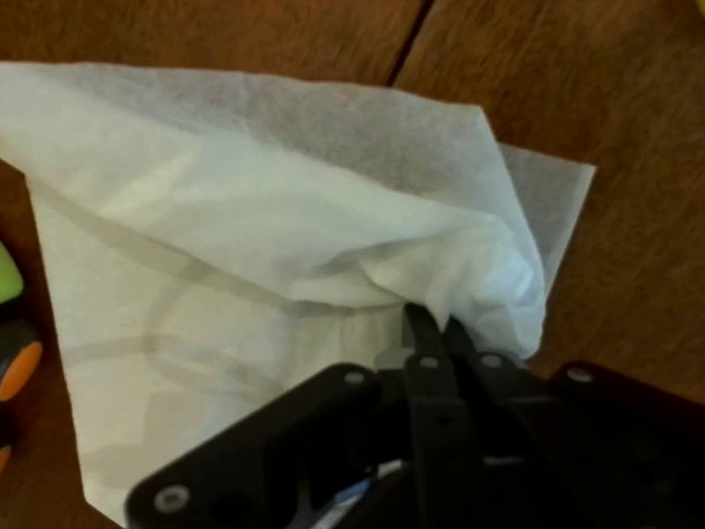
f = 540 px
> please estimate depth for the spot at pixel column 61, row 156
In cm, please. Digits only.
14.7
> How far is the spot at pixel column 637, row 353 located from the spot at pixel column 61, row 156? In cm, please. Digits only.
18.3
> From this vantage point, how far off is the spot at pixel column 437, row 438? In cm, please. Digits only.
9.3
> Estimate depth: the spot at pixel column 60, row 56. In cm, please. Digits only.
15.6
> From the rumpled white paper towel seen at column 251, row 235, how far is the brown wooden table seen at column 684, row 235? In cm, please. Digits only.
12.8
